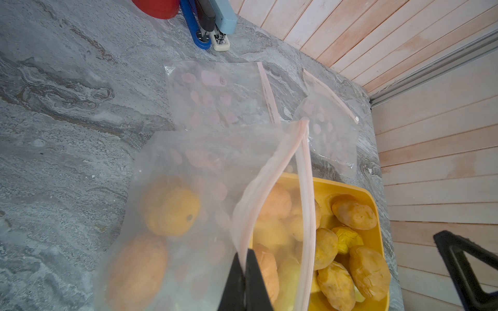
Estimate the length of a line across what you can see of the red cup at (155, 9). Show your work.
Physical size ~ 6.7 cm
Edges: (140, 9), (178, 9)
Size in the image = 178 - 140 = 38 px
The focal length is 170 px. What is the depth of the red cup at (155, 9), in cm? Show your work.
Depth = focal length * physical size / size in the image = 170 * 6.7 / 38 = 30.0 cm
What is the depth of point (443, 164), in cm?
51.8
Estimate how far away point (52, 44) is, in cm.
24.8
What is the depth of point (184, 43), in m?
0.34
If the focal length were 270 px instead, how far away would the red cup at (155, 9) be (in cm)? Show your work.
Depth = focal length * physical size / size in the image = 270 * 6.7 / 38 = 47.6 cm
